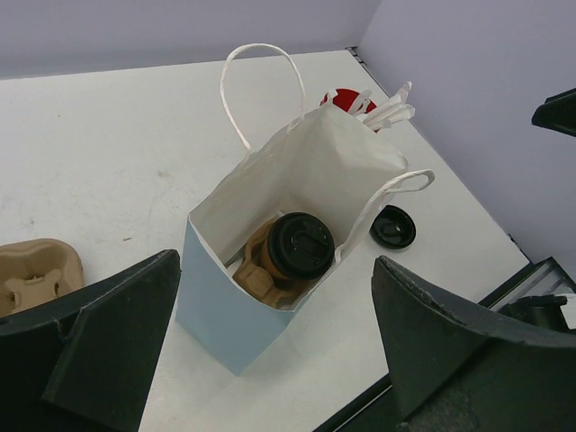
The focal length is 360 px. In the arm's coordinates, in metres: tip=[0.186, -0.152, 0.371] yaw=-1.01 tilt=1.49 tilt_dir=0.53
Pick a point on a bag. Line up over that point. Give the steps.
Bag: pixel (325, 166)
Spot straight below the gripper: (190, 388)
Gap right in the picture ≈ 0.104 m
Gap up in the picture ≈ 0.222 m
Picture right, in the arm's axes = (cos(yaw), sin(yaw)) = (cos(-1.01), sin(-1.01)) = (0.532, -0.847)
Picture up, in the arm's axes = (-sin(yaw), cos(yaw)) = (0.847, 0.532)
Move = gap right · picture right + gap up · picture up = 0.104 · (0.532, -0.847) + 0.222 · (0.847, 0.532) = (0.243, 0.030) m
Target = tip + move = (0.186, -0.152) + (0.243, 0.030) = (0.429, -0.122) m
Length of the move = √(0.243² + 0.030²) = 0.245 m
Lined up to begin with (within 0.02 m)? 0.245 ≥ 0.02, so no
